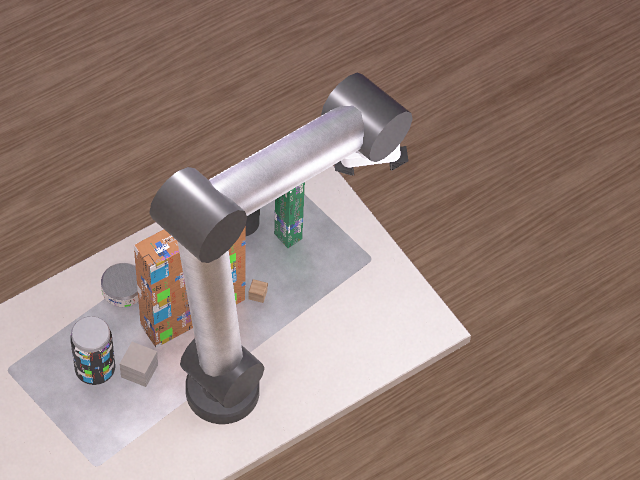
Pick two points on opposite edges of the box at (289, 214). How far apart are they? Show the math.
Physical size: about 5.4 cm
Edge pixels: (275, 214), (302, 215)
Size in pixels = sqrt((302 - 275)^2 + (215 - 214)^2) = 27 px
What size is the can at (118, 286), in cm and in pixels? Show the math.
Physical size: about 8.7 cm
Edge pixels: (117, 263), (120, 306)
Size in pixels = sqrt((120 - 117)^2 + (306 - 263)^2) = 43 px
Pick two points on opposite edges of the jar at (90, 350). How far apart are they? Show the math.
Physical size: about 7.5 cm
Edge pixels: (72, 353), (112, 347)
Size in pixels = sqrt((112 - 72)^2 + (353 - 347)^2) = 40 px
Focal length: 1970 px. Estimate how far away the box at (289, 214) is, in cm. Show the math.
Distance = focal length * physical size / size in pixels = 1970 * 5.4 / 27 = 394.0 cm
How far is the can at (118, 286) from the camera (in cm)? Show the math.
Distance = focal length * physical size / size in pixels = 1970 * 8.7 / 43 = 398.6 cm
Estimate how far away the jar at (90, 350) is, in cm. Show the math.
Distance = focal length * physical size / size in pixels = 1970 * 7.5 / 40 = 369.4 cm
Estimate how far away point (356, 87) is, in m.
3.339
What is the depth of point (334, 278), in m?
3.872
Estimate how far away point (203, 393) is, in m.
3.684
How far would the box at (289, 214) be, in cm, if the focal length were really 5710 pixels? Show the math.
Distance = focal length * physical size / size in pixels = 5710 * 5.4 / 27 = 1142.0 cm
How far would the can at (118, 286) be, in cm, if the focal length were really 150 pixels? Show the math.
Distance = focal length * physical size / size in pixels = 150 * 8.7 / 43 = 30.3 cm
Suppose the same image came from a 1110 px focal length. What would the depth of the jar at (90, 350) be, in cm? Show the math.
Distance = focal length * physical size / size in pixels = 1110 * 7.5 / 40 = 208.1 cm
